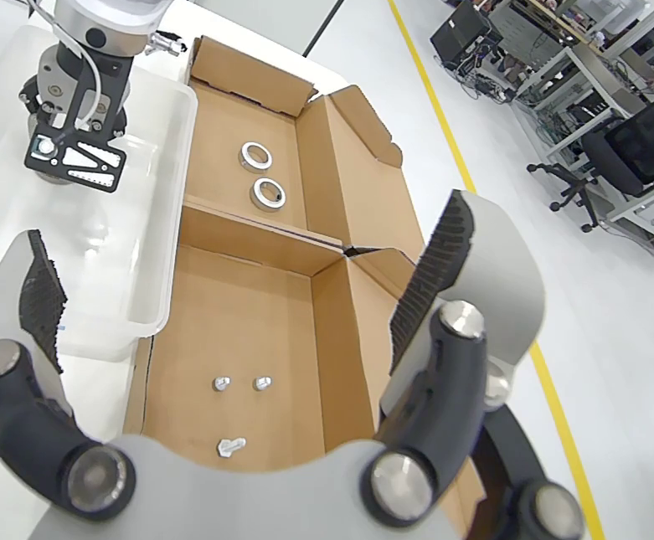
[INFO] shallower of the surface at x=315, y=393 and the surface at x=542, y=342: The surface at x=315, y=393.
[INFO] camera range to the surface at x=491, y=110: 3.63 m.
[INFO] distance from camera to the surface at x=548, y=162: 3.70 m.
